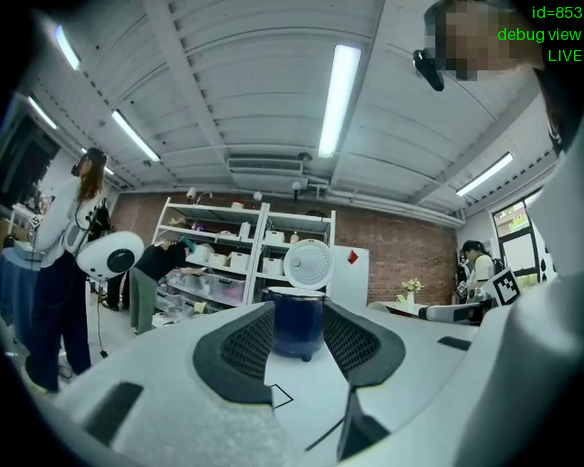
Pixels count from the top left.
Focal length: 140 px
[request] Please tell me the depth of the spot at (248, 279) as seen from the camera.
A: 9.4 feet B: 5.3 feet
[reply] B
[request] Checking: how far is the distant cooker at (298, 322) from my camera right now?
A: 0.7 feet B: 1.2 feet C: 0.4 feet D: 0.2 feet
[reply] B
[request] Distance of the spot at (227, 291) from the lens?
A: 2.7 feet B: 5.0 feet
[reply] B
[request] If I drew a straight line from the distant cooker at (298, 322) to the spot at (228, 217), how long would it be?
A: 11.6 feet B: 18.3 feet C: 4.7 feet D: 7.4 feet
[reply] D
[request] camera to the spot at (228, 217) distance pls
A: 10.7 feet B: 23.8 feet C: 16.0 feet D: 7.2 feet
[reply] D
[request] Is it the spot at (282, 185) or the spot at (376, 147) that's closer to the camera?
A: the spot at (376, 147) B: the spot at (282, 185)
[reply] A
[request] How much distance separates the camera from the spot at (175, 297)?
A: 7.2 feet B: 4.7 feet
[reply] B
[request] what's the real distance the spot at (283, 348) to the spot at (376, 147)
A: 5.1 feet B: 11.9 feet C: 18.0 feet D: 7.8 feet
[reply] D
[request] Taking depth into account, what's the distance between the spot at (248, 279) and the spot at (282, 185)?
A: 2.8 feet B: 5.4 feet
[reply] B
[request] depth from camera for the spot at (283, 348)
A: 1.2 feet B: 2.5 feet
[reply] A
